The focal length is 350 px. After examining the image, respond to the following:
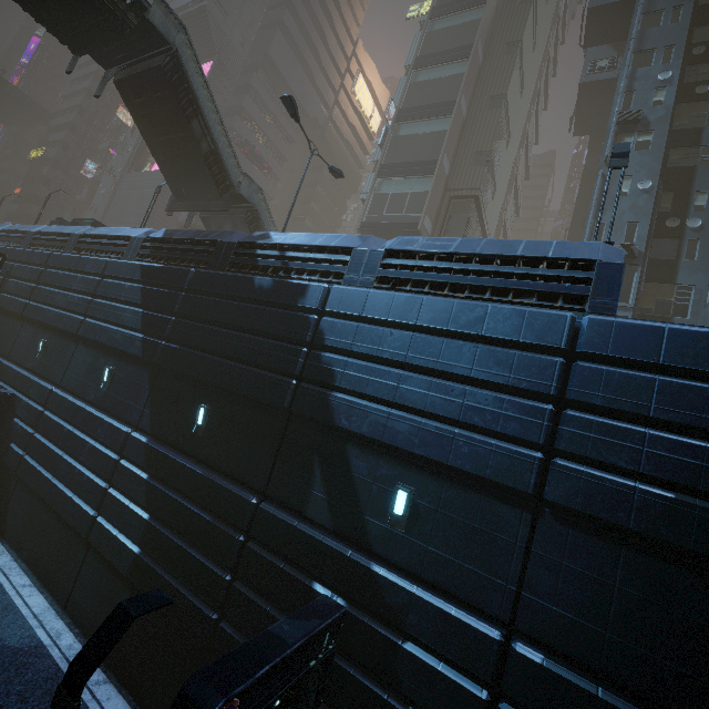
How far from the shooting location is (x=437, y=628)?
21.4 feet

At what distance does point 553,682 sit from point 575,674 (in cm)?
38

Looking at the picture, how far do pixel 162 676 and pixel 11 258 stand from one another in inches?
938

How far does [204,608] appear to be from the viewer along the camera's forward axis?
8820 millimetres

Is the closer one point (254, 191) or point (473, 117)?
point (254, 191)

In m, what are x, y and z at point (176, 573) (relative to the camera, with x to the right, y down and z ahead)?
(-4.74, 5.83, 9.45)

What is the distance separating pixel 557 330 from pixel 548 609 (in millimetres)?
4970

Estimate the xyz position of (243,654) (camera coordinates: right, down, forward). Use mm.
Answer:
(-1641, 4418, 5227)

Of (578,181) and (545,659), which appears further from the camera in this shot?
(578,181)

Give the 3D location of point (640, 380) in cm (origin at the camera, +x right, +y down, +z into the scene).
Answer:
(500, 45, 619)

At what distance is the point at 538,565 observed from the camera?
247 inches

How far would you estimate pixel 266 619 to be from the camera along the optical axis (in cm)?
801

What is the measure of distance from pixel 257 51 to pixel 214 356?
4874 centimetres

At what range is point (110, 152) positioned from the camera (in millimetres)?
50125

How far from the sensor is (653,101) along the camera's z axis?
21.1 metres

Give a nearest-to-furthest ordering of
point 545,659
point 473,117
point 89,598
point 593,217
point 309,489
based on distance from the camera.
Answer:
point 545,659
point 309,489
point 89,598
point 593,217
point 473,117

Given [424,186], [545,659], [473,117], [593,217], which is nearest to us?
[545,659]

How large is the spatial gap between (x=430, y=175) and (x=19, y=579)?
34.1 meters

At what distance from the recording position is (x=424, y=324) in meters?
8.26

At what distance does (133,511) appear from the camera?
10.8 m

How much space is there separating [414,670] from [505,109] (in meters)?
41.8

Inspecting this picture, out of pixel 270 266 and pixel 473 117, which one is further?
pixel 473 117

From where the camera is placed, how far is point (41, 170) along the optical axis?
169 feet
